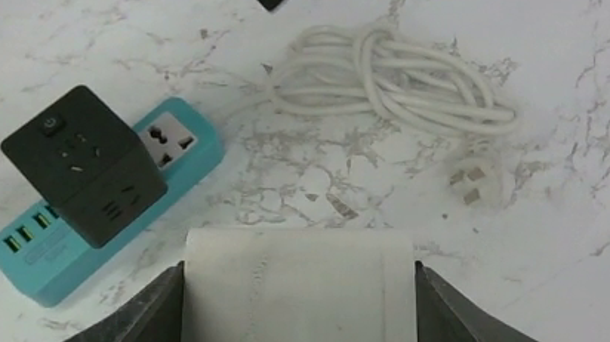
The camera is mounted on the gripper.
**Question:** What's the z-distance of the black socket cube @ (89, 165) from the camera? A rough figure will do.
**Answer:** Estimated at 31 cm.

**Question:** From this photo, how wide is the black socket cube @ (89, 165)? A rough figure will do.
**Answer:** Roughly 8 cm.

